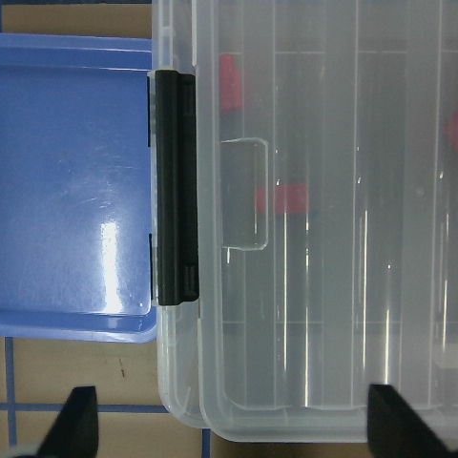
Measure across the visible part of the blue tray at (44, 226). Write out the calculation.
Actual span ≈ 33.2 cm
Edge pixels: (43, 36), (46, 337)
Span in the image = √((46 − 43)² + (337 − 36)²) = 301 px
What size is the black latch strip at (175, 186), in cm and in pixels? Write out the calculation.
Actual span ≈ 17.4 cm
Edge pixels: (175, 71), (177, 303)
Span in the image = √((177 − 175)² + (303 − 71)²) = 232 px
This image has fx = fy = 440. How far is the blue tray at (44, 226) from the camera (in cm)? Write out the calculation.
Distance from the camera = focal length × actual span / span in the image = 440 × 33.2 / 301 = 48.5 cm
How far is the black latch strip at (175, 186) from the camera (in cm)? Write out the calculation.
Distance from the camera = focal length × actual span / span in the image = 440 × 17.4 / 232 = 33.0 cm
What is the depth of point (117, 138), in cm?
50.2
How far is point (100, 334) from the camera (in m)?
0.50
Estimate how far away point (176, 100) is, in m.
0.33
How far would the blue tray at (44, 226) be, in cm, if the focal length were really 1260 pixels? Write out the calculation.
Distance from the camera = focal length × actual span / span in the image = 1260 × 33.2 / 301 = 139.0 cm
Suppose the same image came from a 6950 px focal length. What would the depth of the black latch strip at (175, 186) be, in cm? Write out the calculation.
Distance from the camera = focal length × actual span / span in the image = 6950 × 17.4 / 232 = 521.2 cm
